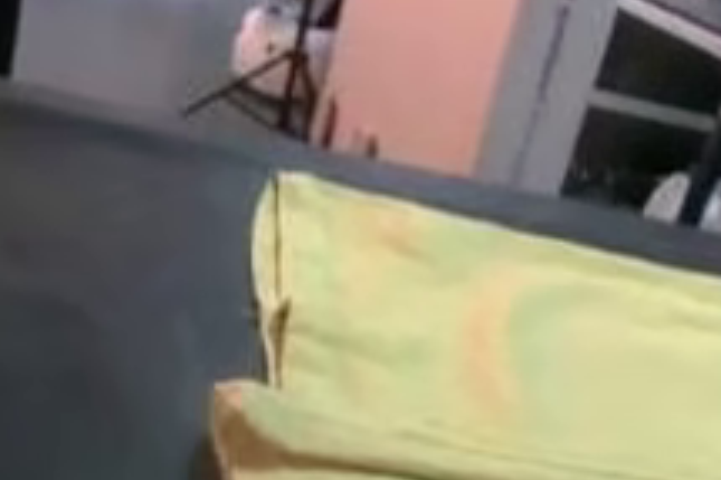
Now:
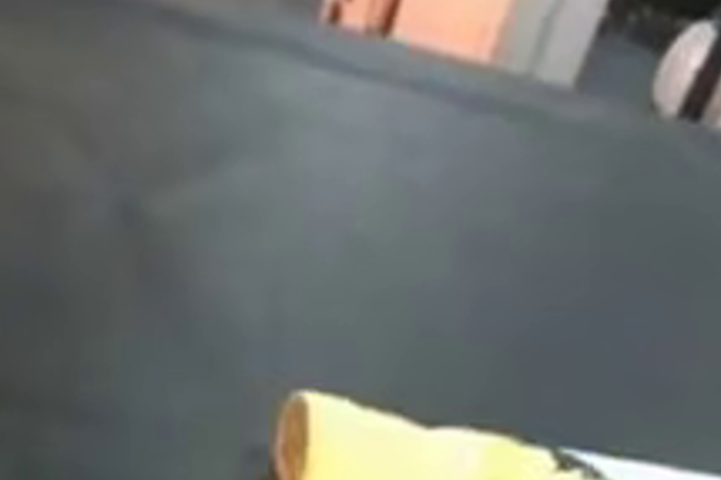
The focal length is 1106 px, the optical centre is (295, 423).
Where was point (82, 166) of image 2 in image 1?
[11, 264]
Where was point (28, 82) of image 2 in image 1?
out of view
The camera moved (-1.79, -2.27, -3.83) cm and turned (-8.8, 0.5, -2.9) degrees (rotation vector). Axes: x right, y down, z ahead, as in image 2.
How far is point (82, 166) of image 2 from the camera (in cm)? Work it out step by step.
In image 1: (11, 264)
Lens distortion: small
With the camera's turn undone = (11, 264) rotated by (8.8, -0.5, 2.9) degrees = (3, 70)
Parallax in y = 70 − 166 = -96 px
Pixels from centre = 70 − 423 = -353 px
Depth = (focal length × move down − pixels from centre × move ahead) / parallax = (1106 × (-2.27) − (-353) × (-3.83)) / (-96) = (-2510.62 − 1351.99) / (-96) = -3862.61 / (-96) = 40.2 cm
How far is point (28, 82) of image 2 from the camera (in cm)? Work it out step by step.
In image 1: out of view, so can't triangulate
Depth ≈ 43.5 cm
